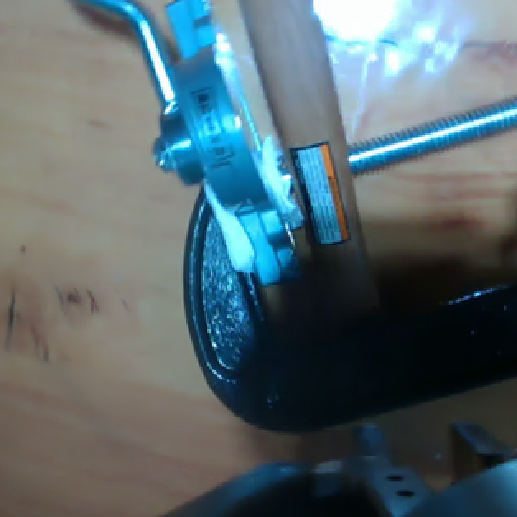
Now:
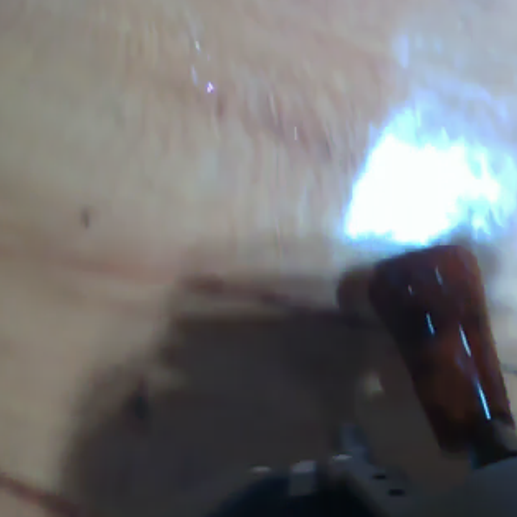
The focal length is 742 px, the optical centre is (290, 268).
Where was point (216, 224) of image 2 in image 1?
out of view
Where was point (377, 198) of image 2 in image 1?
out of view
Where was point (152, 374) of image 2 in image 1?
out of view
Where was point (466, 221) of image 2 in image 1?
out of view
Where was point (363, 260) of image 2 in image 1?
out of view
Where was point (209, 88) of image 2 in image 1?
out of view
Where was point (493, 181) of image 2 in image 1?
out of view
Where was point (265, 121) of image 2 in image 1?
out of view
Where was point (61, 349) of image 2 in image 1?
out of view
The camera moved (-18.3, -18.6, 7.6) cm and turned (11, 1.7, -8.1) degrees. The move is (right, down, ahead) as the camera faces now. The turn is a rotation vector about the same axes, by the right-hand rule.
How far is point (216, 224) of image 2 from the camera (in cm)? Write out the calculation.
In image 1: out of view, so can't triangulate
Depth ≈ 34.2 cm
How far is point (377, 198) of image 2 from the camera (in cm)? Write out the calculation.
In image 1: out of view, so can't triangulate
Depth ≈ 33.8 cm
